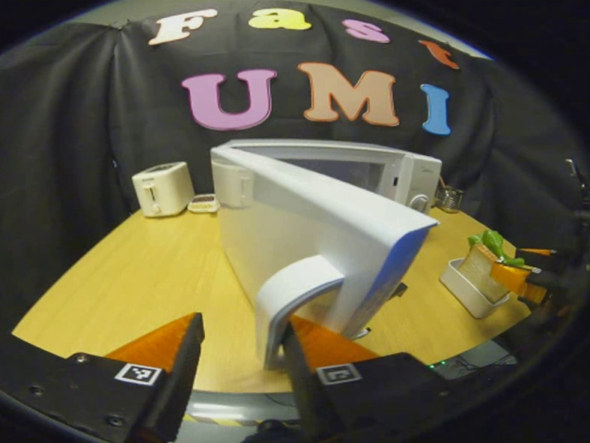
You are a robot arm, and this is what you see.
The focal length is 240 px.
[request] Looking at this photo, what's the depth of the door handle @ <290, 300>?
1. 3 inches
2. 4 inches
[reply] 2
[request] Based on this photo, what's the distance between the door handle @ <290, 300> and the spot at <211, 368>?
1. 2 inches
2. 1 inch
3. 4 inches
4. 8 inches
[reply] 4
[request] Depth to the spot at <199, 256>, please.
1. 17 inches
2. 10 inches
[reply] 1
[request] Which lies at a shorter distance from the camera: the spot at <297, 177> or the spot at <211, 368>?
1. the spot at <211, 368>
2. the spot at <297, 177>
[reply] 2
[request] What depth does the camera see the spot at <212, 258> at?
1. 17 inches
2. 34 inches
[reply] 1
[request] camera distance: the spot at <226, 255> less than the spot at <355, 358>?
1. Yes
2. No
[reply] 2
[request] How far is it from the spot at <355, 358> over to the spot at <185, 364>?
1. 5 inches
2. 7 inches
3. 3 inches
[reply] 3
